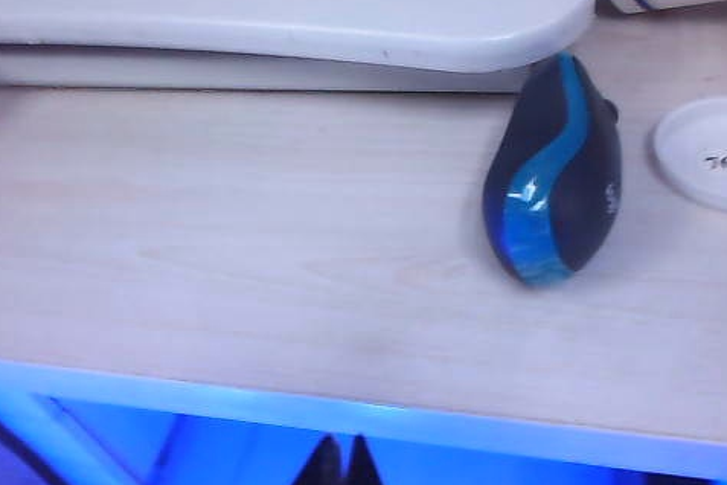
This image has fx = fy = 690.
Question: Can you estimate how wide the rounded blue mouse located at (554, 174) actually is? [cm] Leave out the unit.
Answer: 4.6

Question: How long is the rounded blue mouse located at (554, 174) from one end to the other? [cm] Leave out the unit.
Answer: 8.0

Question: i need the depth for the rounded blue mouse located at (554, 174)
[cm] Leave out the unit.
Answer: 23.2

